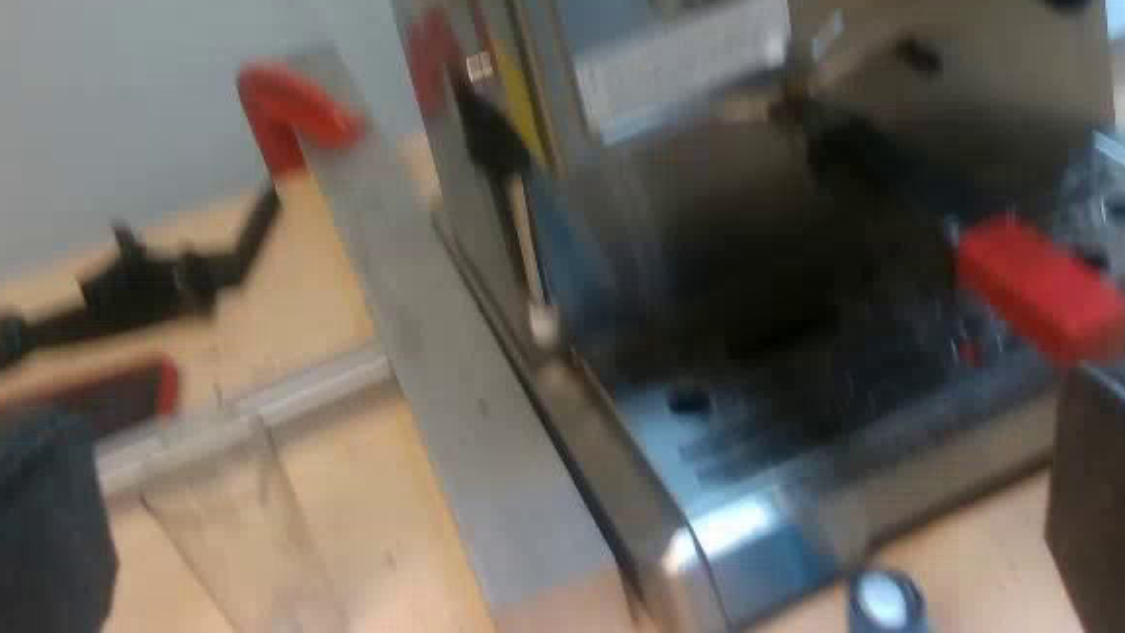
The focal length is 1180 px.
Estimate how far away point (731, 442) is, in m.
0.477
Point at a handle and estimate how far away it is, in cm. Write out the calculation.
Pixel: (1038, 282)
Edge pixels: (1012, 329), (1071, 251)
Size in the image = √((1071 − 1012)² + (329 − 251)²) = 98 px
Physical size ≈ 2.7 cm
Depth = focal length × physical size / size in the image = 1180 × 2.7 / 98 = 32.5 cm
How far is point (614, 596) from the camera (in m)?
0.460
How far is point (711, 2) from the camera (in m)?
0.346
